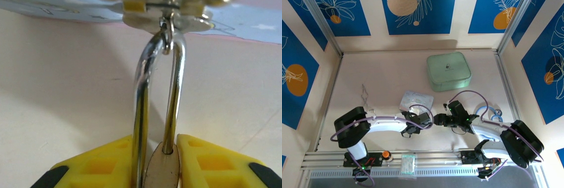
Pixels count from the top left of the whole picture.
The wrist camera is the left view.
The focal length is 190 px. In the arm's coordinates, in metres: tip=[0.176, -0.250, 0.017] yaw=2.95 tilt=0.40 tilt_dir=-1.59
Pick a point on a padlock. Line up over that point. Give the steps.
Padlock: at (162, 172)
Where the gripper would land: (158, 144)
Gap right in the image ≈ 0.003 m
Gap up in the image ≈ -0.005 m
Image right, in the arm's axes = (cos(yaw), sin(yaw)) = (cos(2.95), sin(2.95)) = (-0.982, 0.190)
Image up, in the arm's axes = (-sin(yaw), cos(yaw)) = (-0.190, -0.982)
Move = gap right × image right + gap up × image up = 0.003 × (-0.982, 0.190) + (-0.005) × (-0.190, -0.982) = (-0.002, 0.005) m
New position = tip + move = (0.176, -0.250) + (-0.002, 0.005) = (0.174, -0.245) m
Distance to move = √((-0.002)² + 0.005²) = 0.005 m
Lined up already (within 0.02 m)? 0.005 < 0.02, so yes
